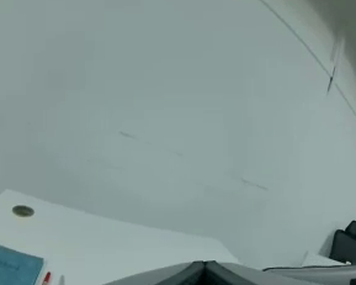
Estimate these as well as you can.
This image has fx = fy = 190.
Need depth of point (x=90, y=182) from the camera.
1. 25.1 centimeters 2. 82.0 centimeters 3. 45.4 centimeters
2
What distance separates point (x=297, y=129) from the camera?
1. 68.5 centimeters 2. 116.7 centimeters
2
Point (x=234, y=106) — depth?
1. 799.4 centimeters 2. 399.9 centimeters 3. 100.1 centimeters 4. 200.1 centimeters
3
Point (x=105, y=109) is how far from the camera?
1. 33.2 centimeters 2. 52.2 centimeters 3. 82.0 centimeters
3
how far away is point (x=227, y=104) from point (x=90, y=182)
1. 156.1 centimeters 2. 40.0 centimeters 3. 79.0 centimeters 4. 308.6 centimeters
3
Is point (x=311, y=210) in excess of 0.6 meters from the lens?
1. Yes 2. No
1
